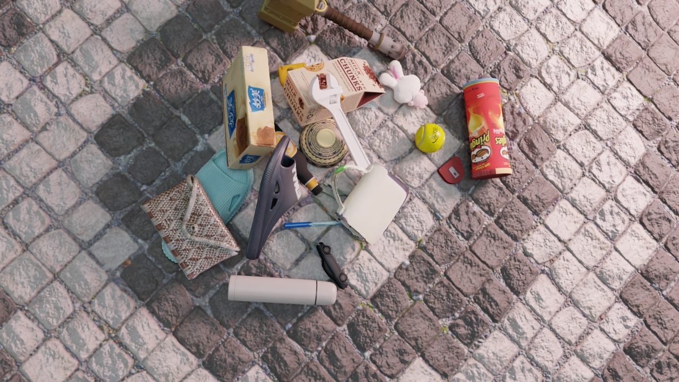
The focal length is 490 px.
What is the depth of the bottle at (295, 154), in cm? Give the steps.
Endpoints: (274, 122), (318, 194)
Actual span ≈ 18.0 cm
Span in pixels = √((318 − 274)² + (194 − 122)²) = 84 px
Depth = focal length × actual span ÷ span in pixels = 490 × 18.0 ÷ 84 = 105.0 cm
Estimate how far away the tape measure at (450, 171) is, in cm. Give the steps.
Endpoints: (440, 176), (460, 160)
Actual span ≈ 6.0 cm
Span in pixels = √((460 − 440)² + (176 − 160)²) = 26 px
Depth = focal length × actual span ÷ span in pixels = 490 × 6.0 ÷ 26 = 113.1 cm
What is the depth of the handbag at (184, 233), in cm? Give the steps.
Endpoints: (167, 190), (213, 265)
Actual span ≈ 17.6 cm
Span in pixels = √((213 − 167)² + (265 − 190)²) = 88 px
Depth = focal length × actual span ÷ span in pixels = 490 × 17.6 ÷ 88 = 98.0 cm
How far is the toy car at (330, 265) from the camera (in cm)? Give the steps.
Endpoints: (318, 243), (345, 288)
Actual span ≈ 11.3 cm
Span in pixels = √((345 − 318)² + (288 − 243)²) = 52 px
Depth = focal length × actual span ÷ span in pixels = 490 × 11.3 ÷ 52 = 106.5 cm
